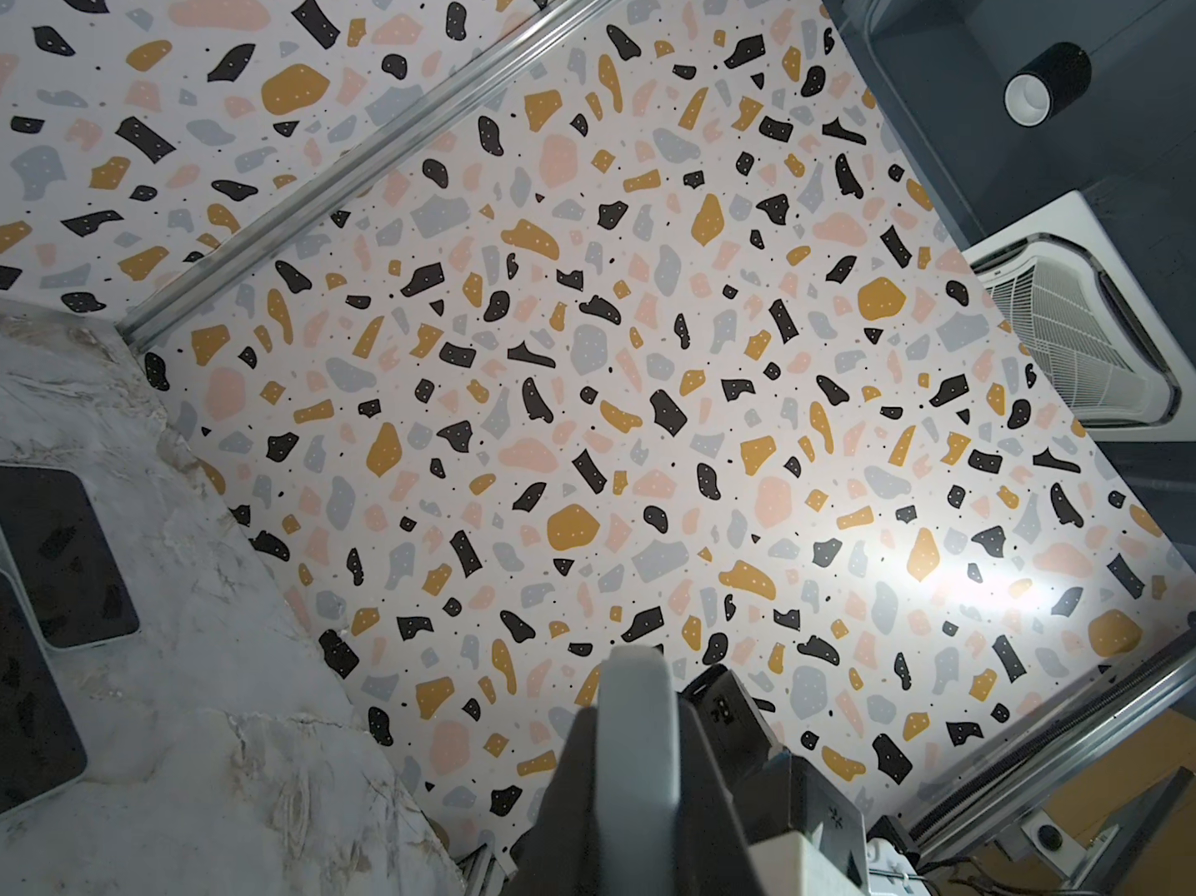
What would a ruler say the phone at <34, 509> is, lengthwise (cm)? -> Approx. 14.9 cm.
